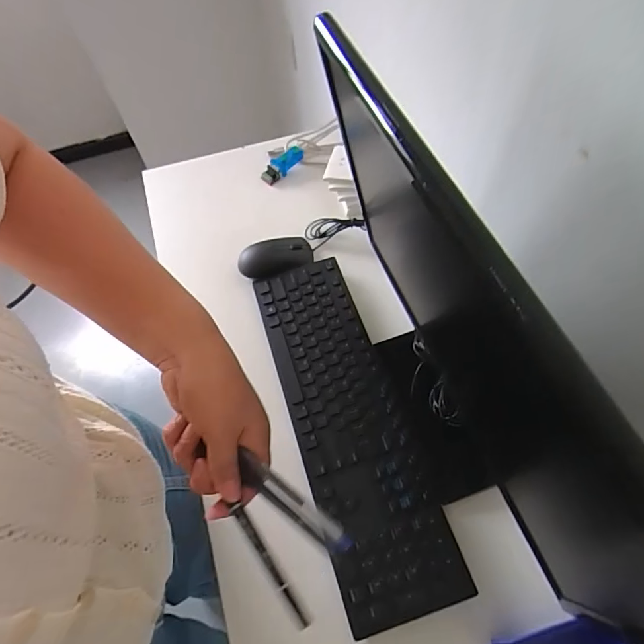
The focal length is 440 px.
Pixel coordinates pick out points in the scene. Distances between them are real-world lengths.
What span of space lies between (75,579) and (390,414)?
350mm

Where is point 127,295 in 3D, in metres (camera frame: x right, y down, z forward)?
(-0.143, -0.020, 0.323)

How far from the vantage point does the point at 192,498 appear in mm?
520

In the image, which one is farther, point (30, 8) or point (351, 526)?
point (30, 8)

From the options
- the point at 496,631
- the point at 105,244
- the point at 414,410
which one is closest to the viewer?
the point at 105,244

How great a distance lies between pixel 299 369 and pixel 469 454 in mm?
224

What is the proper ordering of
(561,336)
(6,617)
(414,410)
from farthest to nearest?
(414,410), (561,336), (6,617)

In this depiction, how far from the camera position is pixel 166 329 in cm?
31.8

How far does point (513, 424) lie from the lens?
46.9 centimetres

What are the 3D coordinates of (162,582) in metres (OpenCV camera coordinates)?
(-0.124, 0.203, 0.339)

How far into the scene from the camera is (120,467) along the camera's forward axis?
34.5 cm

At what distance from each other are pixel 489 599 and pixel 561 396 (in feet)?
0.69

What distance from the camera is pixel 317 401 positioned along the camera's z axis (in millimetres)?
534

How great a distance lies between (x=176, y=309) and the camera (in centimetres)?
32.3

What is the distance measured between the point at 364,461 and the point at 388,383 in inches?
3.79

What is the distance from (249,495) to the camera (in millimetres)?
340

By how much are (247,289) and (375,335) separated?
0.652 ft

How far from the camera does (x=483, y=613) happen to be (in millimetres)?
410

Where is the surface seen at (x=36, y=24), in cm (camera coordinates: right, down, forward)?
(-78.1, -81.2, 119.3)

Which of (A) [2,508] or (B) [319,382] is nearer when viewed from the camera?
(A) [2,508]

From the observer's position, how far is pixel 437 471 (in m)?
0.48

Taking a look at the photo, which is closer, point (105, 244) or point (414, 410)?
point (105, 244)

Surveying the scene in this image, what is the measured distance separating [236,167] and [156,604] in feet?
2.24
